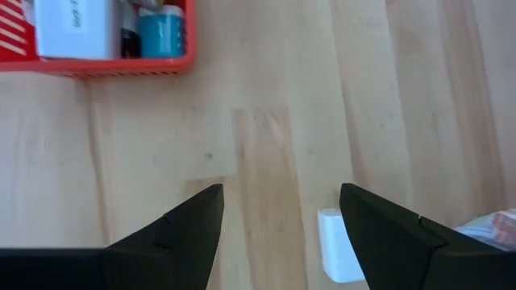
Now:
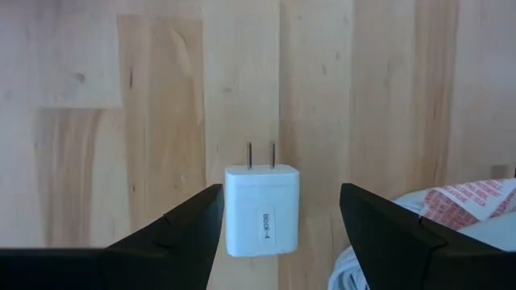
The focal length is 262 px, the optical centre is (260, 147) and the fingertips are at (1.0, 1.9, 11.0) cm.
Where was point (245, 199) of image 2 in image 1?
[342, 235]
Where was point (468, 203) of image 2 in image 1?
out of view
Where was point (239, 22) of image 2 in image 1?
[314, 101]
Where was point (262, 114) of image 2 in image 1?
[339, 166]
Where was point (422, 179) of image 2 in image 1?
[484, 204]
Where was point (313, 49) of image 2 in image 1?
[371, 112]
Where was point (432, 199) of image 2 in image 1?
[500, 222]
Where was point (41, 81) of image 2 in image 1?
[184, 162]
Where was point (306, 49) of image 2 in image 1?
[366, 113]
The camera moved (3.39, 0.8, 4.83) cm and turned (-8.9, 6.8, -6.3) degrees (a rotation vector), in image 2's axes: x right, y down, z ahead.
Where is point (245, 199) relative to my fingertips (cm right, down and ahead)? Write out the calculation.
Same point in image 1: (342, 235)
Lens distortion: small
Corrected for the turn = (342, 235) rotated by (8.9, -6.8, 6.3) degrees = (299, 196)
Shift in x = 299 - 245 = 54 px
Pixels from centre = 299 - 260 = 39 px
Depth = (focal length · move right - pixels from centre · move ahead) / shift = (262 · 3.39 - 39 · 4.83) / 54 = (888.18 - 188.37) / 54 = 699.81 / 54 = 13.0 cm
Right of the camera = (x - centre x) · depth / focal length = (245 - 260) · 13.0 / 262 = -0.7 cm
Down from the camera = (y - centre y) · depth / focal length = (199 - 147) · 13.0 / 262 = 2.6 cm
Offset = (right, down, depth) - fingertips = (-0.7, 2.6, 13.0) - (1.0, 1.9, 11.0) = (-1.7, 0.7, 2.0) cm
If I closed now, would that point be between the fingertips? no
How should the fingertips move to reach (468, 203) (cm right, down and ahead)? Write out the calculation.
Same point in image 1: out of view, so can't triangulate
Estimated depth ≈ 13.3 cm
Right of the camera ≈ 10.7 cm
Down from the camera ≈ 2.9 cm
Offset = (right, down, depth) - fingertips = (10.7, 2.9, 13.3) - (1.0, 1.9, 11.0) = (9.7, 1.0, 2.3) cm
If I closed now, would that point be between the fingertips? no
